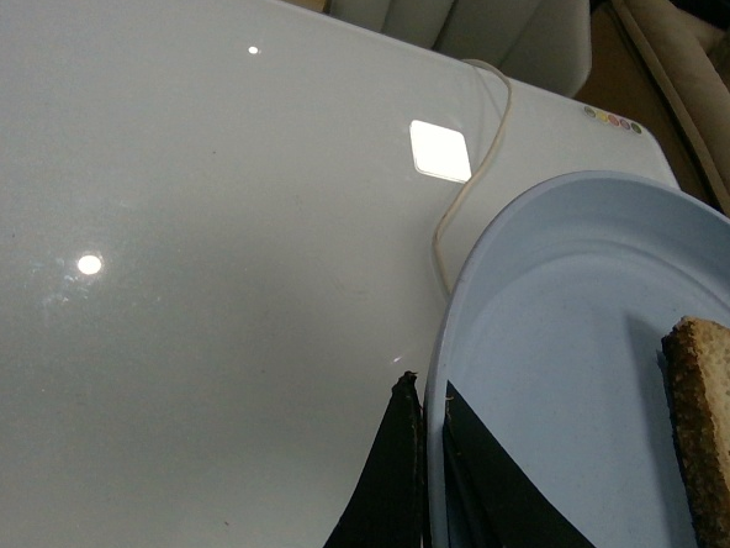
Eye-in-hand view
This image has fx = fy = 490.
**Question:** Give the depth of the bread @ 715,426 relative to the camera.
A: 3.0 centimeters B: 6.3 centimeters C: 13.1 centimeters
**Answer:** C

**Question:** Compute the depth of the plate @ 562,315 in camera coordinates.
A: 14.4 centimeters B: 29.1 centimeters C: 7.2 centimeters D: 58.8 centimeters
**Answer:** A

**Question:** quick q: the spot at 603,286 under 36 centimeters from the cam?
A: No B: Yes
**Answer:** B

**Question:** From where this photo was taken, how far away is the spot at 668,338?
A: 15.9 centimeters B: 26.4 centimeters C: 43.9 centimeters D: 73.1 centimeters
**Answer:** A

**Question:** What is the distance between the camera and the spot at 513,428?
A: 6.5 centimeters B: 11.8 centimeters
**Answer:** B

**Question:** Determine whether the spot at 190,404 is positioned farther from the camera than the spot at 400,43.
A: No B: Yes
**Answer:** A

